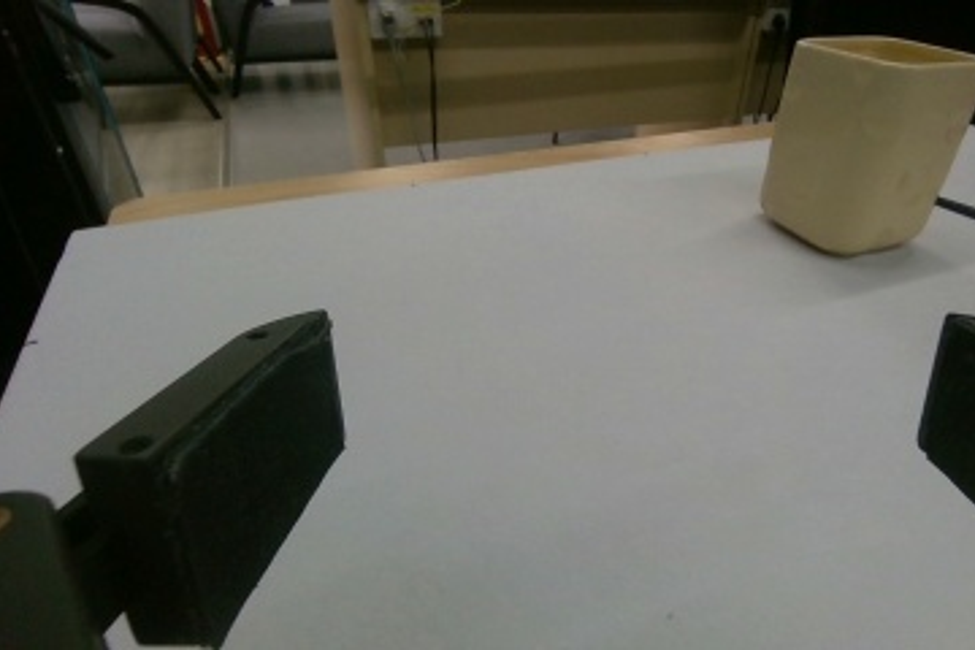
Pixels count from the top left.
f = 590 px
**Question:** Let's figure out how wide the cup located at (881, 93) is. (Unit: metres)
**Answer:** 0.100 metres

